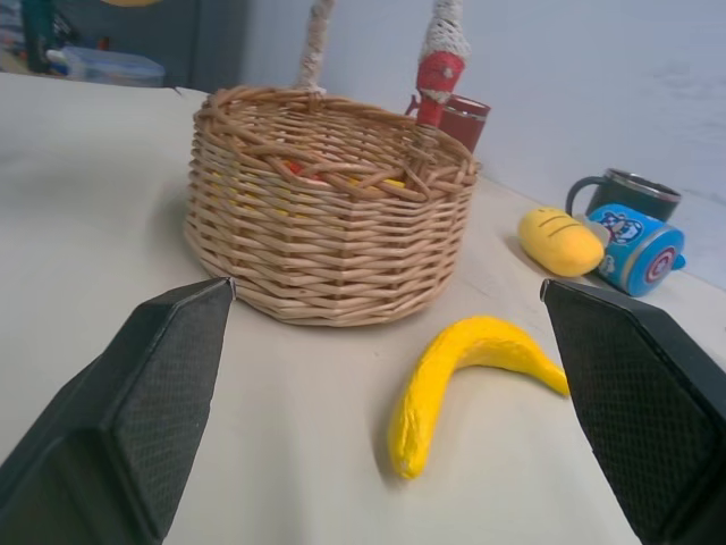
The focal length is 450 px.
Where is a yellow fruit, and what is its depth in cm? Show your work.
Position in the image: (556, 239)
Edges: (524, 217), (594, 268)
Size in pixels = sqrt((594 - 524)^2 + (268 - 217)^2) = 87 px
Actual size: about 8.5 cm
Distance from the camera = focal length * actual size / size in pixels = 450 * 8.5 / 87 = 44.0 cm
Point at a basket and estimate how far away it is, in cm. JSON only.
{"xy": [329, 201], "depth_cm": 22.4}
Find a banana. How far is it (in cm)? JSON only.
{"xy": [484, 341], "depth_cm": 25.0}
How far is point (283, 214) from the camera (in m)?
0.228
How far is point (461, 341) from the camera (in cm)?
23.7
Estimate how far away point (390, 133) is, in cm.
38.1
